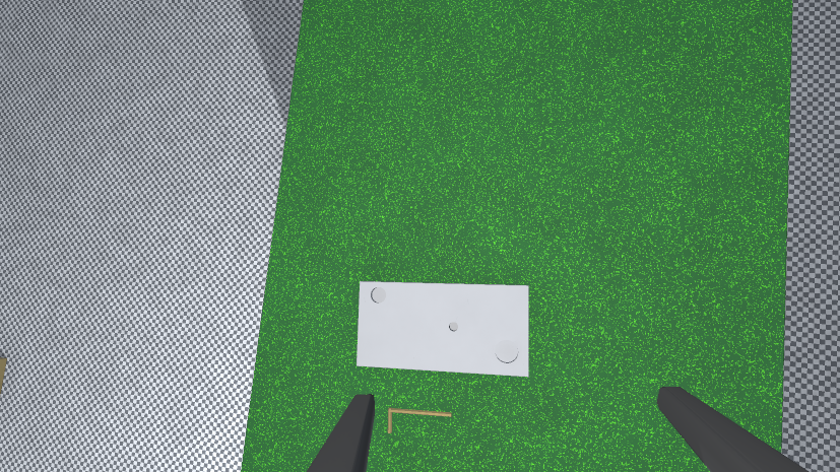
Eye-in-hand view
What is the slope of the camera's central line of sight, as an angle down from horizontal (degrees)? 77 deg.
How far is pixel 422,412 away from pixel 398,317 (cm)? 11.2 centimetres.
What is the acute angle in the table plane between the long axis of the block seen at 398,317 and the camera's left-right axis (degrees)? 1 deg.
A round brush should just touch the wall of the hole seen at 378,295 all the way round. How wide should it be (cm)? 1.8 centimetres.
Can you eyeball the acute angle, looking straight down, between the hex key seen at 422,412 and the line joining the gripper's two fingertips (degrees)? 2 deg.
